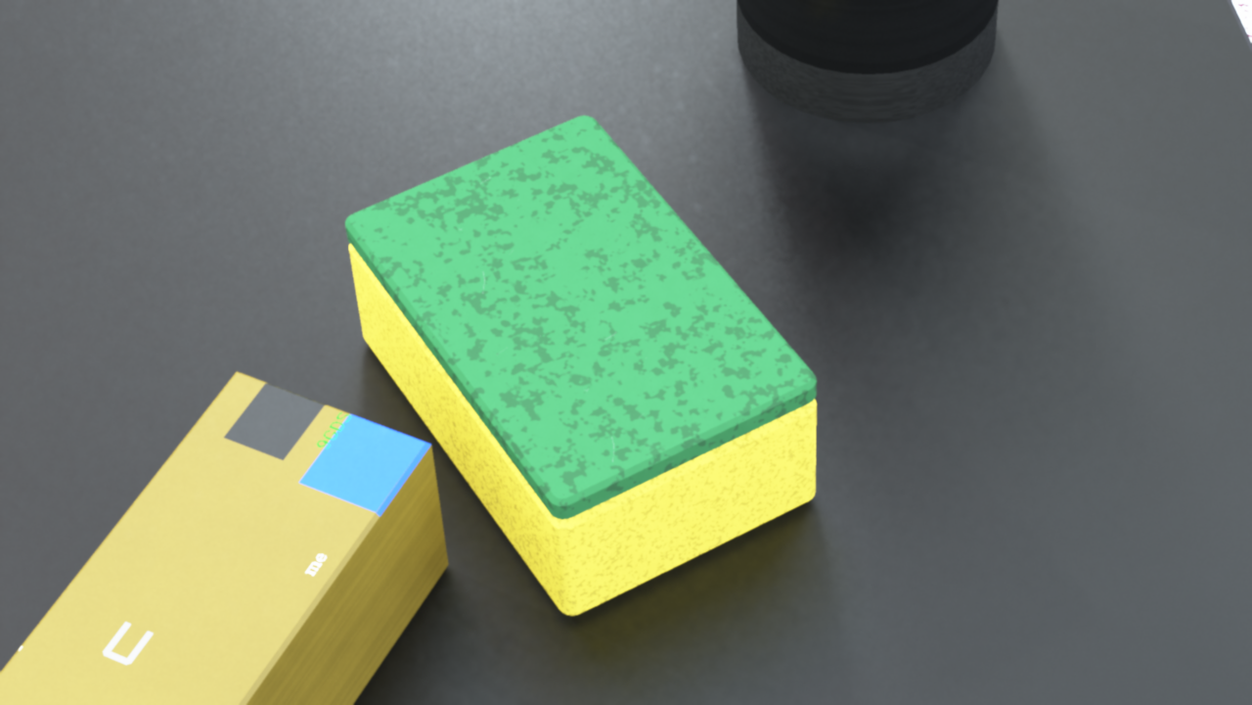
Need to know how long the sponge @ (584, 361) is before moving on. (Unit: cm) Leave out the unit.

9.6

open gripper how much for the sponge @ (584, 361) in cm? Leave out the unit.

6.7

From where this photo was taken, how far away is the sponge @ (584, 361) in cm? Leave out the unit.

55.6

